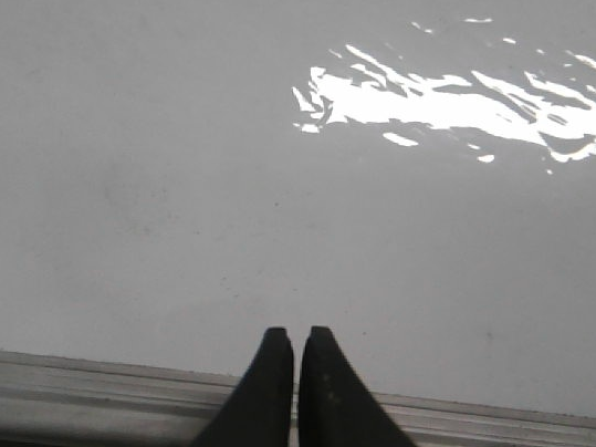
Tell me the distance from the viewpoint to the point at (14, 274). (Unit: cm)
15.9

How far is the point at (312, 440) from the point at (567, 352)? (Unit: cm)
11.4

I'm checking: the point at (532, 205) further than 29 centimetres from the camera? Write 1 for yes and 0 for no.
0

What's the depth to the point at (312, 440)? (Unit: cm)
9.0

